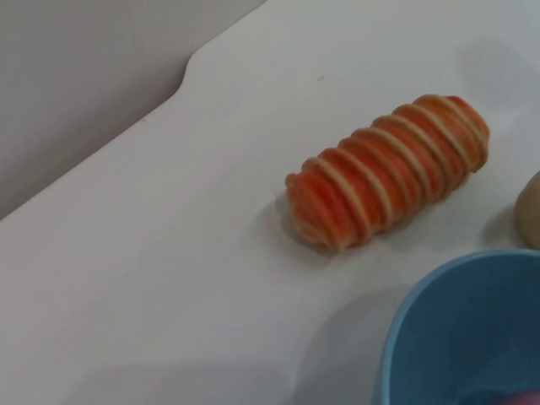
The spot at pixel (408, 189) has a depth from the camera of 29.6 cm.
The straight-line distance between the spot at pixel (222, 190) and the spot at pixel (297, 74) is 13.2 cm.
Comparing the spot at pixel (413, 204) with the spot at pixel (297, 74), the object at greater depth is the spot at pixel (297, 74).
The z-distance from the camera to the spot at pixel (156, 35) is 38.3 cm.
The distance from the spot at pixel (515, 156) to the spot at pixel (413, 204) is 10.8 cm.
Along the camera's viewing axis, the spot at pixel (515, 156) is 35.6 cm out.
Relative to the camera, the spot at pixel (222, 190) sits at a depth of 33.5 cm.
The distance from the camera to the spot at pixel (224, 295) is 28.7 cm.
